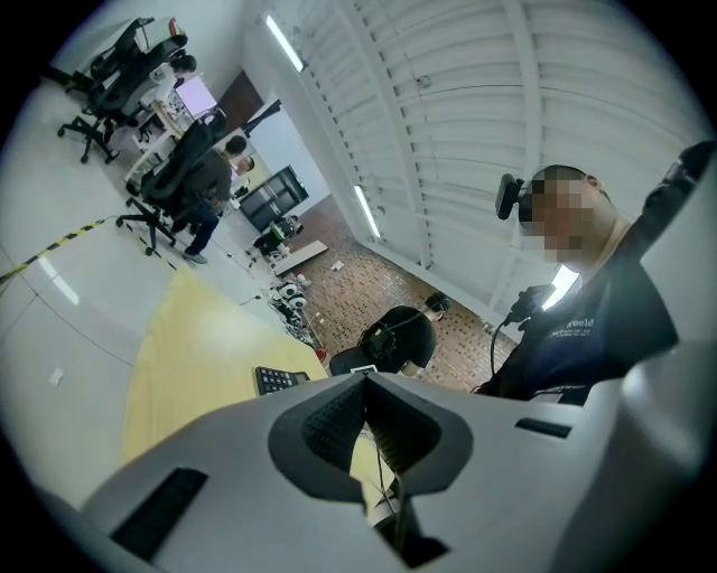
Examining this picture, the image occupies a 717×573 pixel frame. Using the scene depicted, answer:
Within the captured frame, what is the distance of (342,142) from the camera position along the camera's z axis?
7.909 ft

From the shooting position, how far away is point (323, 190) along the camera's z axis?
7.460m

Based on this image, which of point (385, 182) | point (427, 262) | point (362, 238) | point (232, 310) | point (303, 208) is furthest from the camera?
point (303, 208)

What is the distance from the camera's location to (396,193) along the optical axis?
249.0 cm

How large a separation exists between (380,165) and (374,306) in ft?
7.711

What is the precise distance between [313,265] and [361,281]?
166.5 cm

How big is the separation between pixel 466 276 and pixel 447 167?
169.5cm

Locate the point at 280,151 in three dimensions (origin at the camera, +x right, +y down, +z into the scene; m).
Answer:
(-3.272, -5.621, 5.462)

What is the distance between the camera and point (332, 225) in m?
5.551

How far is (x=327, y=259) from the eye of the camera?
4.385 metres

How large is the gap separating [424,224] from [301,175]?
6.887m

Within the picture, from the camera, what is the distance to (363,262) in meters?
3.833

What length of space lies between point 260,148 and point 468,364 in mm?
8800

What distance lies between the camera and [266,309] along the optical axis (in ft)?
7.178

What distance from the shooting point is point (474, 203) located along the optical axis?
1551 millimetres

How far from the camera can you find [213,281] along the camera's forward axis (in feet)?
4.559

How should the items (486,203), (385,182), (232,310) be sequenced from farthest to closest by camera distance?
(385,182) > (486,203) > (232,310)

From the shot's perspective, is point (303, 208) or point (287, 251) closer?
point (287, 251)

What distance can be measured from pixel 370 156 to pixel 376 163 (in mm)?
176

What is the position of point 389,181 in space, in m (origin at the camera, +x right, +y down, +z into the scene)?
(0.455, -1.694, 2.415)

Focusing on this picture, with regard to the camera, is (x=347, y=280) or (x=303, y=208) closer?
(x=347, y=280)

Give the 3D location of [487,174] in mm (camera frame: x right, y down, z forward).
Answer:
(1197, -1079, 1193)

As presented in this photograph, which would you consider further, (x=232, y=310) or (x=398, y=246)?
(x=398, y=246)
